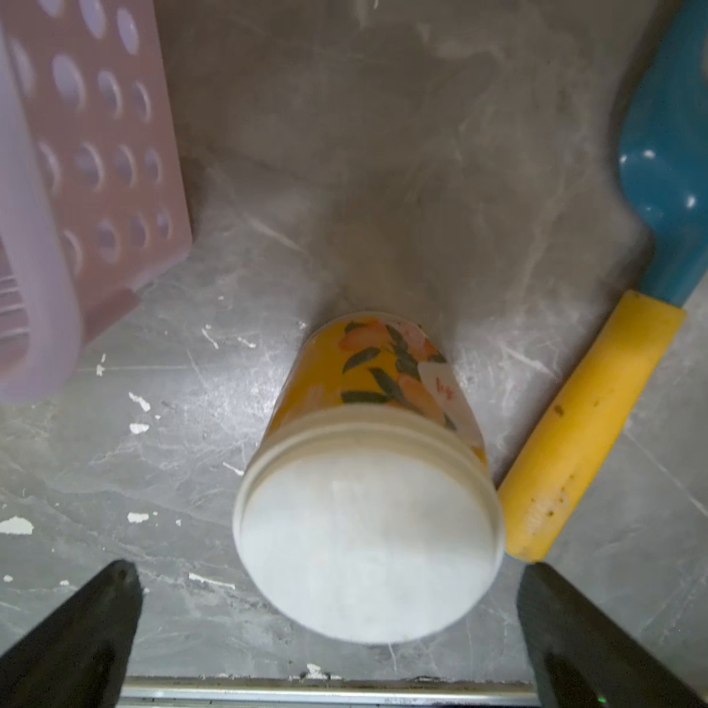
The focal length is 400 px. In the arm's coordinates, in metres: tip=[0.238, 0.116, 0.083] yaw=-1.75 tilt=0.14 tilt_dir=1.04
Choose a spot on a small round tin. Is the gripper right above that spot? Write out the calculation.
Small round tin: pixel (367, 489)
Going straight down, the gripper lands at: (326, 555)
Offset right in the image ~ 0.009 m
Offset up in the image ~ 0.021 m
Image right, in the arm's axes = (cos(yaw), sin(yaw)) = (cos(-1.75), sin(-1.75)) = (-0.178, -0.984)
Image up, in the arm's axes = (-sin(yaw), cos(yaw)) = (0.984, -0.178)
Move = offset right * image right + offset up * image up = 0.009 * (-0.178, -0.984) + 0.021 * (0.984, -0.178) = (0.019, -0.013) m
Goal = tip + move = (0.238, 0.116) + (0.019, -0.013) = (0.257, 0.103) m
Length of the move = sqrt(0.019**2 + (-0.013)**2) = 0.023 m
Lined up (within 0.02 m)? 0.023 >= 0.02, so no
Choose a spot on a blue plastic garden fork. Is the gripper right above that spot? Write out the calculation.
Blue plastic garden fork: pixel (590, 422)
Going straight down, the gripper lands at: (326, 555)
Offset right in the image ~ 0.085 m
Offset up in the image ~ 0.008 m
Image right, in the arm's axes = (cos(yaw), sin(yaw)) = (cos(-1.75), sin(-1.75)) = (-0.178, -0.984)
Image up, in the arm's axes = (-sin(yaw), cos(yaw)) = (0.984, -0.178)
Move = offset right * image right + offset up * image up = 0.085 * (-0.178, -0.984) + 0.008 * (0.984, -0.178) = (-0.007, -0.085) m
Goal = tip + move = (0.238, 0.116) + (-0.007, -0.085) = (0.231, 0.031) m
Length of the move = sqrt((-0.007)**2 + (-0.085)**2) = 0.085 m
Lined up (within 0.02 m)? 0.085 >= 0.02, so no
